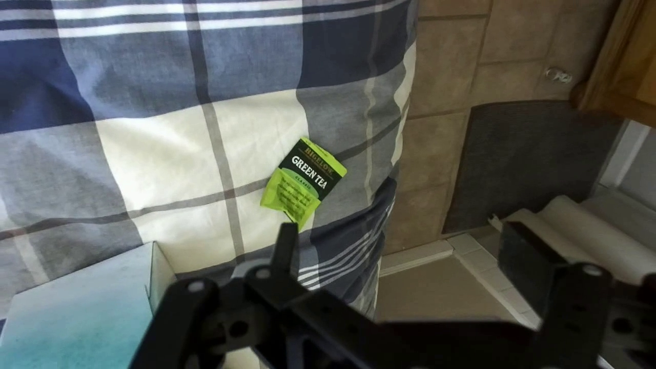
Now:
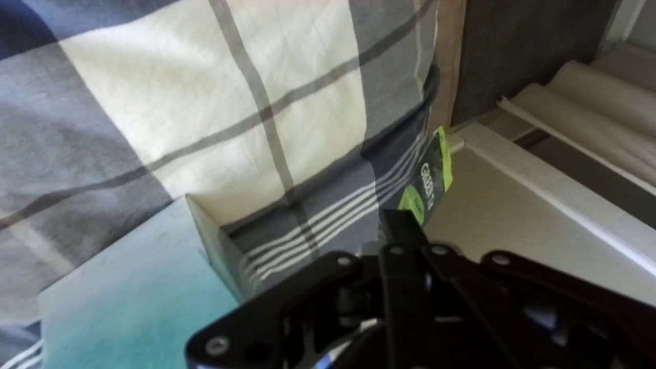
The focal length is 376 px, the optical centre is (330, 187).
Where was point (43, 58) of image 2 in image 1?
[81, 129]
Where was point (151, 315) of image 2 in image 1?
[92, 326]
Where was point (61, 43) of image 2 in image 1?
[96, 122]
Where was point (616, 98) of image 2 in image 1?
[601, 239]
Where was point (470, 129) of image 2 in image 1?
[460, 240]
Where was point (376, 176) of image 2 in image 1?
[319, 260]
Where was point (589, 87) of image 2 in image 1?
[577, 223]
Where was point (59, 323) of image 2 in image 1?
[22, 319]
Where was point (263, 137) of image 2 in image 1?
[224, 210]
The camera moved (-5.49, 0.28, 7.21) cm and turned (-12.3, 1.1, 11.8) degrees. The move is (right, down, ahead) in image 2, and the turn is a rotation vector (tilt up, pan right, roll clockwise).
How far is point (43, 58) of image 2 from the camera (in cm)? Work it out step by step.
Same point in image 1: (81, 129)
Lens distortion: small
With the camera's turn undone = (81, 129) rotated by (12.3, -1.1, -11.8) degrees = (44, 99)
Disparity in y = 99 - 58 = 41 px
Pixels from centre = 99 - 187 = -88 px
Depth = (focal length × move down - pixels from centre × move ahead) / disparity = (376 × 0.28 - (-88) × 7.21) / 41 = (105.28 - (-634.48)) / 41 = 739.76 / 41 = 18.0 cm
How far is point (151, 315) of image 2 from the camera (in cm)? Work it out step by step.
Same point in image 1: (92, 326)
Lens distortion: small
With the camera's turn undone = (92, 326) rotated by (12.3, -1.1, -11.8) degrees = (122, 284)
Disparity in y = 284 - 315 = -31 px
Pixels from centre = 284 - 187 = 97 px
Depth = (focal length × move down - pixels from centre × move ahead) / disparity = (376 × 0.28 - 97 × 7.21) / (-31) = (105.28 - 699.37) / (-31) = -594.09 / (-31) = 19.2 cm
